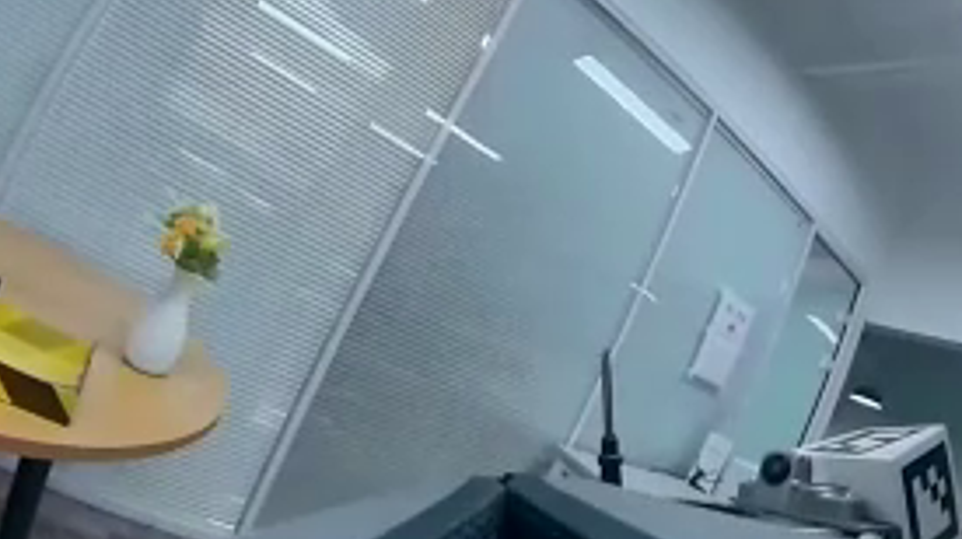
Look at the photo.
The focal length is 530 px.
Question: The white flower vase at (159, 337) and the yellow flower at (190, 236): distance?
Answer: Looks like 19.9 centimetres.

